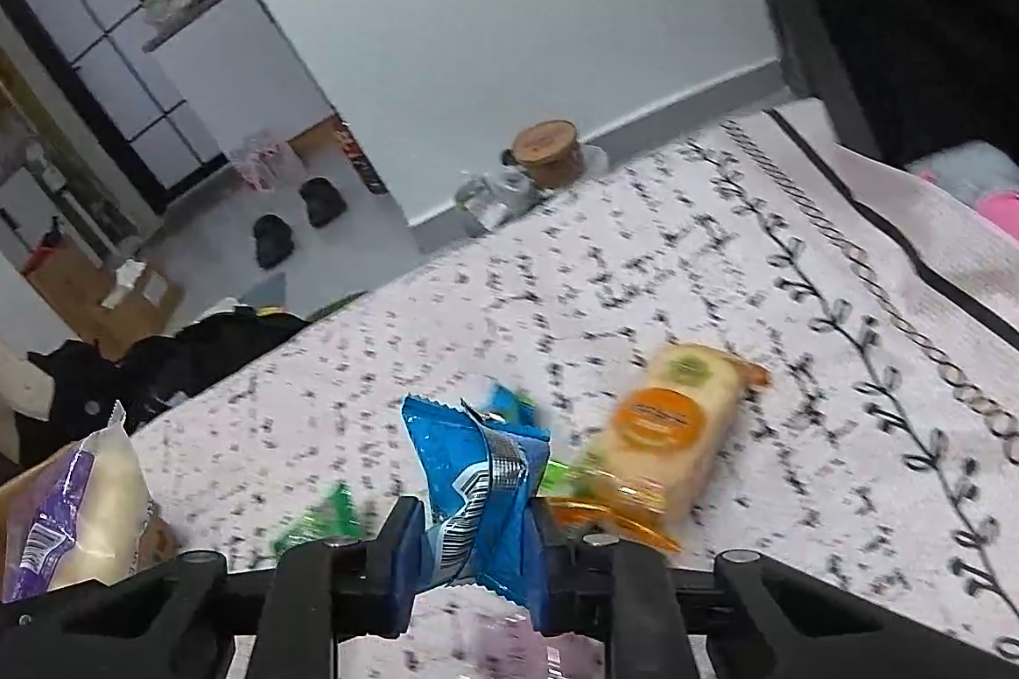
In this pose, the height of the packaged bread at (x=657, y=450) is 41 mm.
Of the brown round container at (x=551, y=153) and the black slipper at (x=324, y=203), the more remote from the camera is the black slipper.
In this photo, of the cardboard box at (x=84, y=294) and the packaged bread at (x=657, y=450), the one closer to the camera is the packaged bread.
